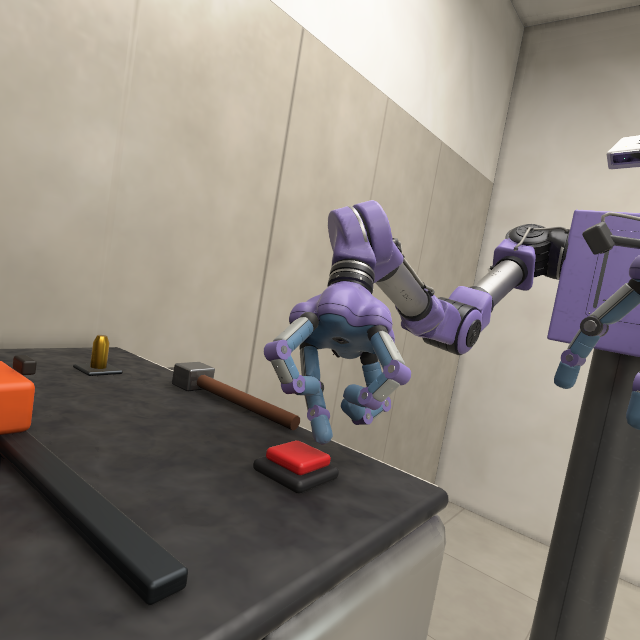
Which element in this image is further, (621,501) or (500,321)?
(500,321)

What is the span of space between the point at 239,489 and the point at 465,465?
97.79 inches

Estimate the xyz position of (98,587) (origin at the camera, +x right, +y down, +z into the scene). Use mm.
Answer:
(-144, 173, 301)

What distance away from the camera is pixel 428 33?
1.814m

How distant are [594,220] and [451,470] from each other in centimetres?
202.9

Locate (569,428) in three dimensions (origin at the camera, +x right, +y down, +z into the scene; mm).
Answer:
(1263, 549, 2353)

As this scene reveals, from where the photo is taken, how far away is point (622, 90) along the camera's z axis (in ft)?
7.407

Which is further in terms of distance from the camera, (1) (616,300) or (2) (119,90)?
(2) (119,90)

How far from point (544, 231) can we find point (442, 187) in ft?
3.641

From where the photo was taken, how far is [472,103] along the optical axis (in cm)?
222.8

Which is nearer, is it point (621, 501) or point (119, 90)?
point (119, 90)

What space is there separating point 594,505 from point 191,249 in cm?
111.9

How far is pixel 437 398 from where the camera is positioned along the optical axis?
8.451ft

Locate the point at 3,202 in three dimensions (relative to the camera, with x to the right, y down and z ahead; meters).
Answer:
(-0.568, -0.211, 0.834)

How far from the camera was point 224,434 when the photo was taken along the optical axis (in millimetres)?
605

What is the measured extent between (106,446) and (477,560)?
2138 millimetres

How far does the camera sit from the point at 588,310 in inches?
40.59

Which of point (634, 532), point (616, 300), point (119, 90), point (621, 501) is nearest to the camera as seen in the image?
point (616, 300)

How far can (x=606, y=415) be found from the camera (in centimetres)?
104.3

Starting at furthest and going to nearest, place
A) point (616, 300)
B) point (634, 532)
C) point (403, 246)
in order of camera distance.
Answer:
point (634, 532), point (403, 246), point (616, 300)

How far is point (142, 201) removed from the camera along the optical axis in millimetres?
1036

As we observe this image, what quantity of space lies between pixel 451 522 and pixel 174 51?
243.7 centimetres

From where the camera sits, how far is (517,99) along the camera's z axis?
255.9 centimetres
